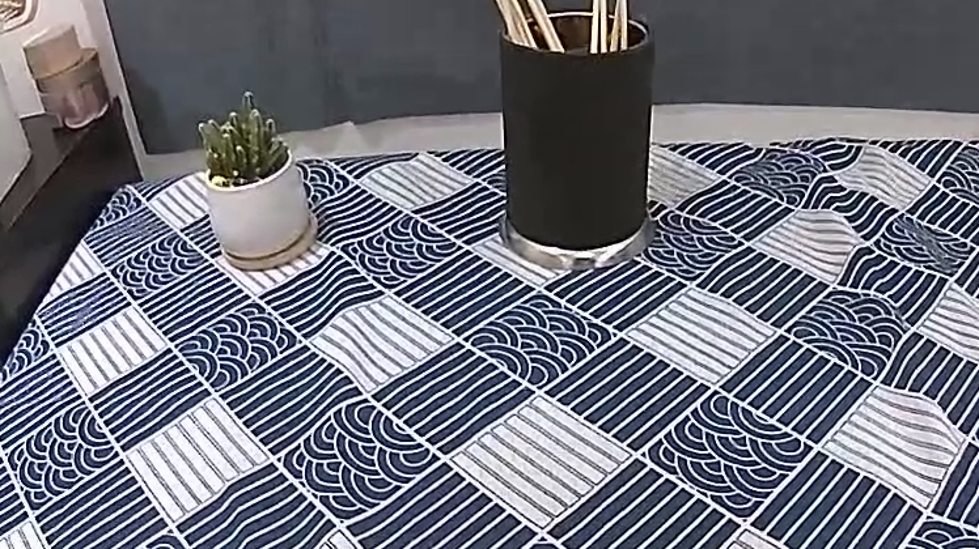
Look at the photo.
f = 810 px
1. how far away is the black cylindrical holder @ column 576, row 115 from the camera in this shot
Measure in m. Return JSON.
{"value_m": 0.505}
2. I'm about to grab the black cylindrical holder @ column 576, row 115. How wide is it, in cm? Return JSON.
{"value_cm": 10.0}
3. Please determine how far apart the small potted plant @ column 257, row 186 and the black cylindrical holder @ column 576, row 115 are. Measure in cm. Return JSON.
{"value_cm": 23.6}
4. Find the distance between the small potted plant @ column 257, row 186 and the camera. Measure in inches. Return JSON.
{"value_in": 21.0}
